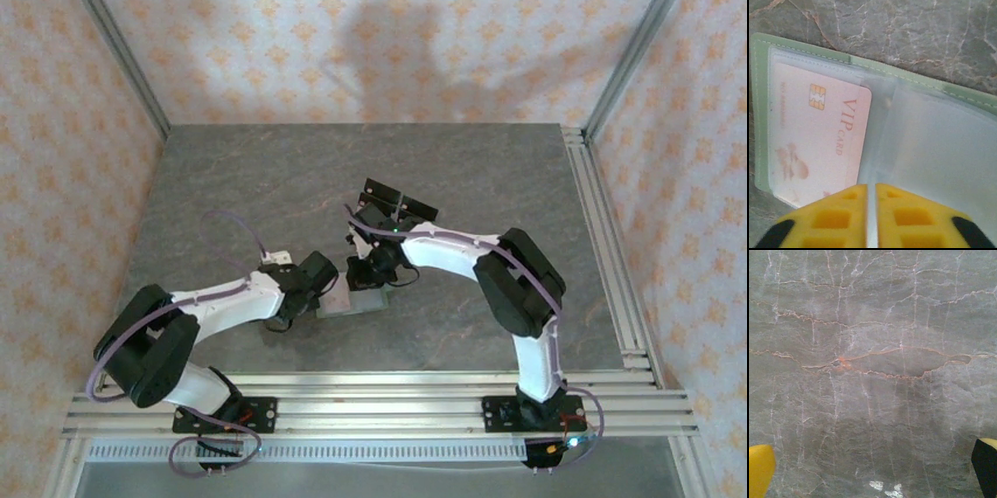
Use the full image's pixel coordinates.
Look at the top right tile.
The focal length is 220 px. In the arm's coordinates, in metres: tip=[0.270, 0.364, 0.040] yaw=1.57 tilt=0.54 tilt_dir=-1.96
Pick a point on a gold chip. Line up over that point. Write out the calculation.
Gold chip: pixel (817, 96)
Where the gripper would land: (889, 173)
Gap right in the image ~ -0.040 m
Gap up in the image ~ 0.034 m
Image right, in the arm's axes = (cos(yaw), sin(yaw)) = (cos(1.57), sin(1.57)) = (0.001, 1.000)
Image up, in the arm's axes = (-sin(yaw), cos(yaw)) = (-1.000, 0.001)
Move = gap right * image right + gap up * image up = -0.040 * (0.001, 1.000) + 0.034 * (-1.000, 0.001) = (-0.034, -0.040) m
Goal = tip + move = (0.270, 0.364) + (-0.034, -0.040) = (0.236, 0.324) m
Length of the move = sqrt((-0.034)**2 + (-0.040)**2) = 0.052 m
Lined up to begin with (within 0.02 m)? 0.052 >= 0.02, so no
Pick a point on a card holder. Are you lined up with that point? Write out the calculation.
Card holder: pixel (761, 111)
Where the gripper would land: (889, 173)
Gap right in the image ~ -0.089 m
Gap up in the image ~ 0.020 m
Image right, in the arm's axes = (cos(yaw), sin(yaw)) = (cos(1.57), sin(1.57)) = (0.001, 1.000)
Image up, in the arm's axes = (-sin(yaw), cos(yaw)) = (-1.000, 0.001)
Move = gap right * image right + gap up * image up = -0.089 * (0.001, 1.000) + 0.020 * (-1.000, 0.001) = (-0.020, -0.089) m
Goal = tip + move = (0.270, 0.364) + (-0.020, -0.089) = (0.250, 0.275) m
Length of the move = sqrt((-0.020)**2 + (-0.089)**2) = 0.091 m
Lined up (within 0.02 m)? 0.091 >= 0.02, so no
